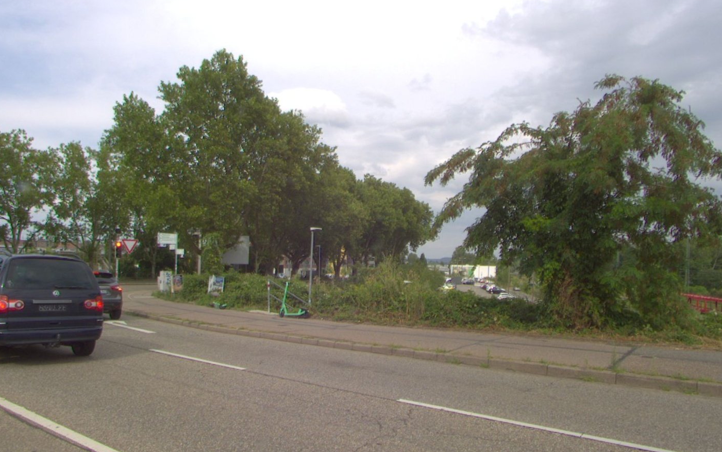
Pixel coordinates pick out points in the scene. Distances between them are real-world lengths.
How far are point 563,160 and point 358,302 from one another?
23.7 ft

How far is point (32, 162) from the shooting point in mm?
51004

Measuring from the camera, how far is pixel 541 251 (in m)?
12.5

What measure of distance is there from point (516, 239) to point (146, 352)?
909cm

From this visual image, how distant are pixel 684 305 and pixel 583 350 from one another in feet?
10.1

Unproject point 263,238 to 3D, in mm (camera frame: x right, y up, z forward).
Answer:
(-11014, -1371, 56461)

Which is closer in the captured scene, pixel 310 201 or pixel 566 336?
pixel 566 336

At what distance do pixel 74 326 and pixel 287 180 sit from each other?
4063cm

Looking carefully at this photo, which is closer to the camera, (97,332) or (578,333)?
(97,332)

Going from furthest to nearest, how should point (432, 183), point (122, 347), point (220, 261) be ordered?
1. point (220, 261)
2. point (432, 183)
3. point (122, 347)

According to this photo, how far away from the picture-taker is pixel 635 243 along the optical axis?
12003mm

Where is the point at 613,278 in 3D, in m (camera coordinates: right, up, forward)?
(5.55, -1.12, 11.37)

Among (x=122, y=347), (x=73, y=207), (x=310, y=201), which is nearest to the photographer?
(x=122, y=347)

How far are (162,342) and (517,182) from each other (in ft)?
27.6

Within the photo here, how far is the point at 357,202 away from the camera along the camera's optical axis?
2817 inches

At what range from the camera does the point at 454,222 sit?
1331 centimetres

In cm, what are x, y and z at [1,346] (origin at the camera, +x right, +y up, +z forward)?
(-584, -187, 784)

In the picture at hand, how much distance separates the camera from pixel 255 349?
10.2 metres

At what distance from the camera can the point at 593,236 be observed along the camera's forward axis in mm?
11779

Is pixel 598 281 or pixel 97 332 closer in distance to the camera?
pixel 97 332

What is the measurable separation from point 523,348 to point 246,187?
119 feet

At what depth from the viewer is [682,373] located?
7.61 m

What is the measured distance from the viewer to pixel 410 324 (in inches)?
547
